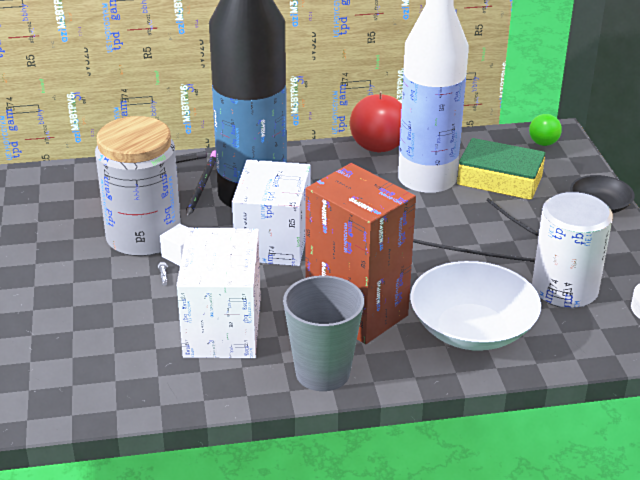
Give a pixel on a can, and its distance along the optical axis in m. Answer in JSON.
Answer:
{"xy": [571, 249], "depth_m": 1.220}

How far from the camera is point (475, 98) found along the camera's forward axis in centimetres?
197.3

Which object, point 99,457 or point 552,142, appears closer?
point 99,457

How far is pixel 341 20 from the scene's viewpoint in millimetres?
1846

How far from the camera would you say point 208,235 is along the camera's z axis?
1.215 m

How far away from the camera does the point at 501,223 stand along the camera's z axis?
140.4cm

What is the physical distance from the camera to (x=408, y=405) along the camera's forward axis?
1.148 m

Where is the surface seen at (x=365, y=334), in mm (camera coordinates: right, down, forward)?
(48, 99, 1210)

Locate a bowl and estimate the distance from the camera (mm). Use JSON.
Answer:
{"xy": [475, 304], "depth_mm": 1268}

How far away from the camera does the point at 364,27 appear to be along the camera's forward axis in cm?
186.0

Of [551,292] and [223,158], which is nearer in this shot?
[551,292]

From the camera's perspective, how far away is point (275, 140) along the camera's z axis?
1379 millimetres

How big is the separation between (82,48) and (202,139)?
0.254 m

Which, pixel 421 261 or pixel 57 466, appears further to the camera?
pixel 57 466

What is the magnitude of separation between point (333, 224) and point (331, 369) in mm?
147

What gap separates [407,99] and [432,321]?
0.309 m

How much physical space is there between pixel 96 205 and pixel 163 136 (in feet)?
0.624

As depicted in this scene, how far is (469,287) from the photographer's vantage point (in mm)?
1274

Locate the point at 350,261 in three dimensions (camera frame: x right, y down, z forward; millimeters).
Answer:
(31, 22, 1175)
